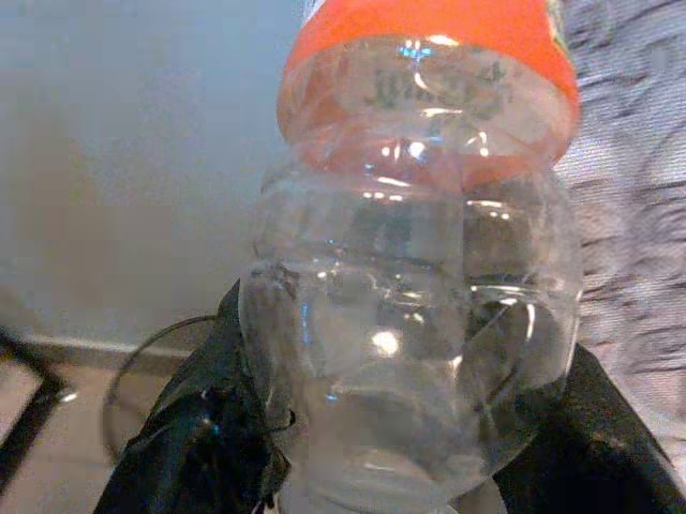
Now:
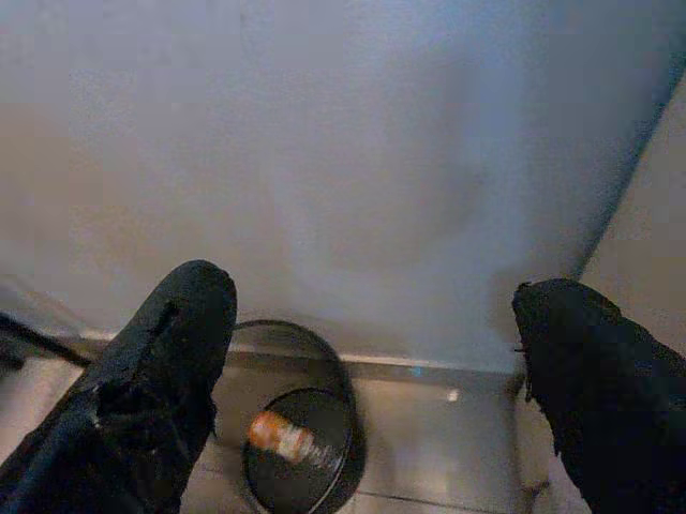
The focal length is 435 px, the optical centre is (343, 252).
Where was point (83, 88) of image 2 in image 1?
[165, 125]
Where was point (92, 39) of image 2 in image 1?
[185, 97]
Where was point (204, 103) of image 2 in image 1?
[243, 144]
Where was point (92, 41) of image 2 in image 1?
[184, 98]
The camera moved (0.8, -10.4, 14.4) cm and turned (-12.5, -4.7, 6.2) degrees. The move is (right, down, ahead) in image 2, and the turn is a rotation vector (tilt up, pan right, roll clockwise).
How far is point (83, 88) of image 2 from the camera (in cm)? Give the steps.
Match in image 1: (165, 125)
Lens distortion: small
Corrected for the turn = (165, 125) rotated by (12.5, 4.7, -6.2) degrees = (173, 40)
Parallax in x = 173 - 83 = 90 px
Pixels from centre = 173 - 343 = -170 px
Depth = (focal length * move right - pixels from centre * move ahead) / parallax = (435 * 0.8 - (-170) * 14.4) / 90 = (348 - (-2448)) / 90 = 2796 / 90 = 31.1 cm
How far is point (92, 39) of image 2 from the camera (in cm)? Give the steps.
Match in image 1: (185, 97)
Lens distortion: small
Corrected for the turn = (185, 97) rotated by (12.5, 4.7, -6.2) degrees = (188, 4)
Parallax in x = 188 - 92 = 96 px
Pixels from centre = 188 - 343 = -155 px
Depth = (focal length * move right - pixels from centre * move ahead) / parallax = (435 * 0.8 - (-155) * 14.4) / 96 = (348 - (-2232)) / 96 = 2580 / 96 = 26.9 cm
